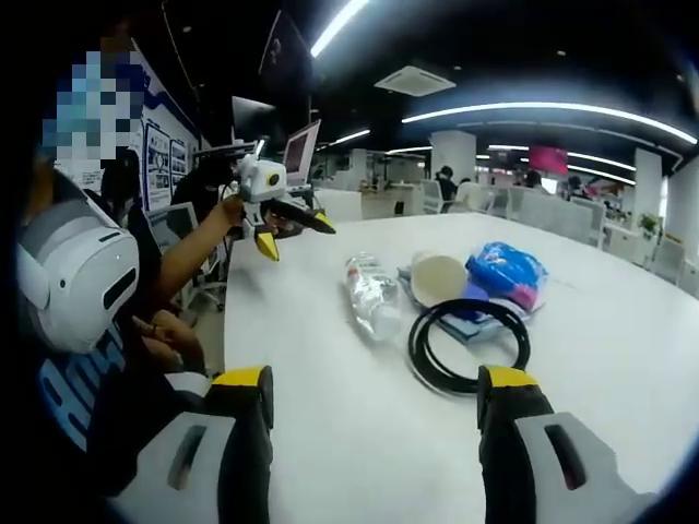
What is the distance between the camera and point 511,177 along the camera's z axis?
2.984 metres

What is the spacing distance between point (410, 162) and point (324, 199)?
155.46 inches

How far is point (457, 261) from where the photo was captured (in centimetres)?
26.5

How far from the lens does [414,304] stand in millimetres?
321

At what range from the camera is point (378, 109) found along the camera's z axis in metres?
4.154

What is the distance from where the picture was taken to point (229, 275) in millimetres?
408

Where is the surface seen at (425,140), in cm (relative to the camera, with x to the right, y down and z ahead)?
(134.5, -305.2, 497.8)

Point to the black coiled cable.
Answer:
[468,344]

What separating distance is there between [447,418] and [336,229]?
25.91 inches

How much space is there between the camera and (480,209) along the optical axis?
278.3cm

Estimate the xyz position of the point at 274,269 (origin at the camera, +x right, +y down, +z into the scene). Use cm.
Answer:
(-19.2, 0.8, 43.9)

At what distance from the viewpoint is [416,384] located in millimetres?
190

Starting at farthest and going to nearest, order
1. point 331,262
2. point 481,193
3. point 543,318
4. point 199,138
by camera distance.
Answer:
point 199,138 → point 481,193 → point 331,262 → point 543,318

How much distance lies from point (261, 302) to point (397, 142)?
561.4cm

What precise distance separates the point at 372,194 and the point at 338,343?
5225 millimetres

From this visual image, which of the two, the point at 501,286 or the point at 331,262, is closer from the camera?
the point at 501,286

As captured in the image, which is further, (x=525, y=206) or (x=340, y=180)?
(x=340, y=180)

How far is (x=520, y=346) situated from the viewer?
0.615 ft
